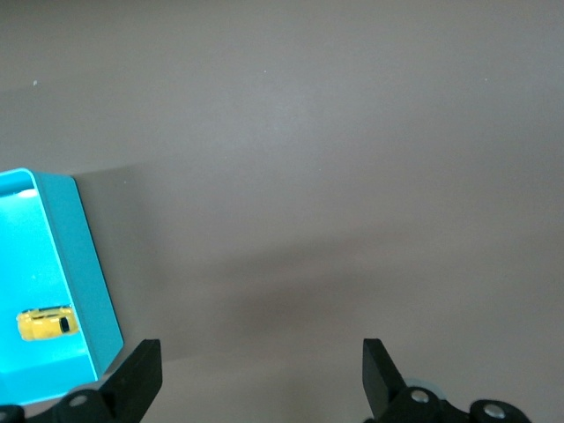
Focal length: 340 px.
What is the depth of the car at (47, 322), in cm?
52.6
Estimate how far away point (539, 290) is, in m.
0.564
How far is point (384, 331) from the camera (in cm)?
57.4
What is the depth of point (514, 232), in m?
0.550
